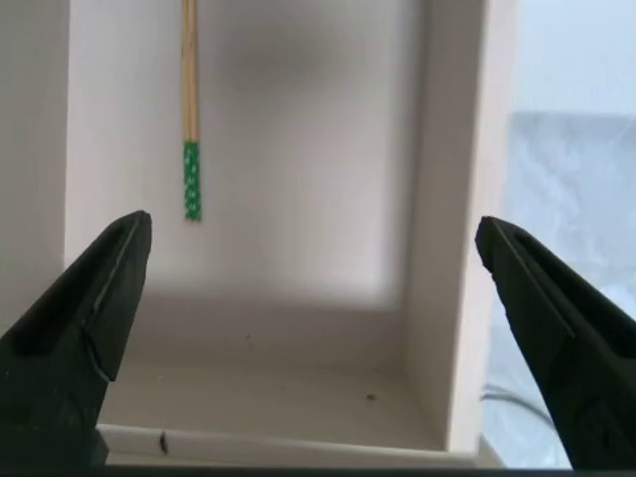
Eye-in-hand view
So how far away from us is pixel [260, 74] in this picture? I need it in centimetres.
Around 38.3 cm.
So how far away from us is the drawer at pixel [455, 199] in this picture? I need it in centimetres.
Around 28.0 cm.
So how far away from us is the chopstick at pixel [188, 92] in this picture? I need it in centimetres.
Around 38.3 cm.
So how far away from us is pixel [281, 176] in this picture? I need it in centimetres.
Around 39.3 cm.
So how far away from us is pixel [587, 357] in this picture? I need it in centimetres.
Around 8.2 cm.
So how far away from us is pixel [236, 146] in this picture? I need it in centimetres.
Around 38.9 cm.
